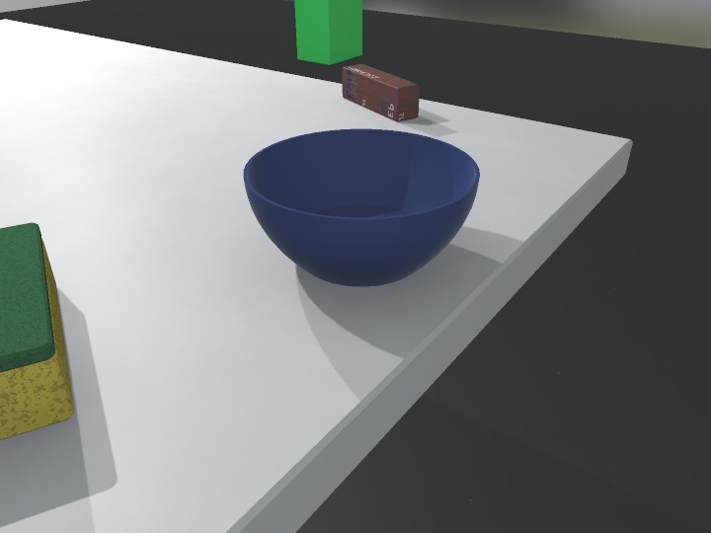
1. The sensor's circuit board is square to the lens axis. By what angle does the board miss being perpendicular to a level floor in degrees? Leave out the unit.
31
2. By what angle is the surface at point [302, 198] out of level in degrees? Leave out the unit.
57
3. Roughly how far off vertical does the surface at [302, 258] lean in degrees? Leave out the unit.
30
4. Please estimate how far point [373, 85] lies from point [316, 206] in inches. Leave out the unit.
8.3
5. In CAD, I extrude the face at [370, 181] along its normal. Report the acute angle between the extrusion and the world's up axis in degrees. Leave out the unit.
61
